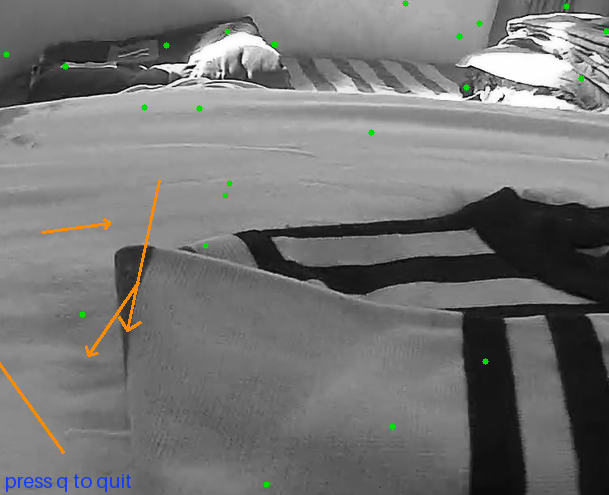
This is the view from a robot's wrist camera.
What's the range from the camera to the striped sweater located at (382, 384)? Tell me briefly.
I'd say 7.6in.
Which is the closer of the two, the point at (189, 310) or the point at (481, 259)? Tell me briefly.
The point at (189, 310) is nearer the lens.
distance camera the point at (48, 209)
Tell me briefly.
It's roughly 12.5in from the lens.
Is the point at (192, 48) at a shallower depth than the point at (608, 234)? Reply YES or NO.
NO
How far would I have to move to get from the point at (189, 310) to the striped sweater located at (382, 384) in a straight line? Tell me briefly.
That's roughly 2.8in.
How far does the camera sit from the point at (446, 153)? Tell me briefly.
I'd estimate 16.1in.
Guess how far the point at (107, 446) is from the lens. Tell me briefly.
That's 7.4in.
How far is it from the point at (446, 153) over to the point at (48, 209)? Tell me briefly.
Approximately 10.2in.
